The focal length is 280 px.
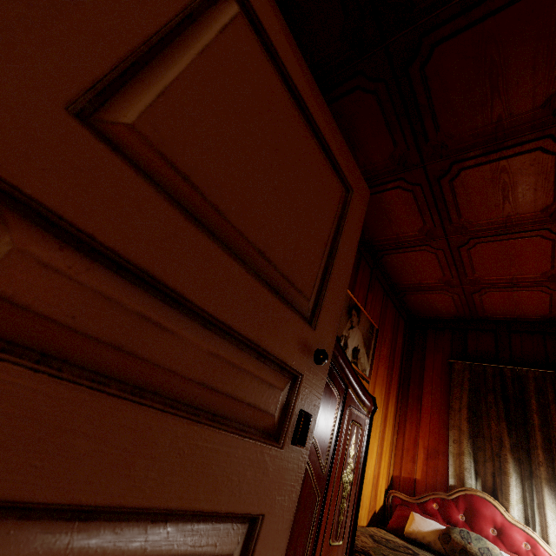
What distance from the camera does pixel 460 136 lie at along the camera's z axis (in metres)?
1.81

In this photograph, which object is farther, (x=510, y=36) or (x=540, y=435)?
(x=540, y=435)

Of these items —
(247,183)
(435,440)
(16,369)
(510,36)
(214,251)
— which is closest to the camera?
(16,369)

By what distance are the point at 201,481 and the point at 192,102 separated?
835mm

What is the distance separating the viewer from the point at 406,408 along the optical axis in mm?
3469

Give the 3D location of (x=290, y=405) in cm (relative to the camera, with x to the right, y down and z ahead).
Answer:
(4, 39, 84)

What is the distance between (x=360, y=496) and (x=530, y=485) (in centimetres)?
225

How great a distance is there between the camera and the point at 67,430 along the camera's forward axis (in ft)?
1.39

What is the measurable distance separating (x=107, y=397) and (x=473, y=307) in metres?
3.90

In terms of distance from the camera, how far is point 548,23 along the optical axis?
4.22 ft

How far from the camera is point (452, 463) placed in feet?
9.40

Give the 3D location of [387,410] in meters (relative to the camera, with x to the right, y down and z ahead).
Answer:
(1.27, 1.53, 3.21)

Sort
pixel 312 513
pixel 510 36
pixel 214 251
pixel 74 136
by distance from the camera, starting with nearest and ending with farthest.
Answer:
pixel 74 136, pixel 214 251, pixel 312 513, pixel 510 36

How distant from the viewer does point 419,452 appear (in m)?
3.15

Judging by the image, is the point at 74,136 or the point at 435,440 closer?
the point at 74,136

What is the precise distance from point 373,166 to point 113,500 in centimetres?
236

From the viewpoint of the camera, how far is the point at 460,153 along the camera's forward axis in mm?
1895

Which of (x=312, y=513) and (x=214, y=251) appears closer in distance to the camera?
(x=214, y=251)

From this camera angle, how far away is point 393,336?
3.50 m

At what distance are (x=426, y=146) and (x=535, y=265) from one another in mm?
1619

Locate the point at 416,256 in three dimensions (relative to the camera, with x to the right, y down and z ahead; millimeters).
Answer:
(1445, -222, 2898)

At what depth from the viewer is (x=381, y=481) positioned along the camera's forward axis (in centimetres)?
295

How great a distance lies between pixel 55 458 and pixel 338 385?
1.18 metres
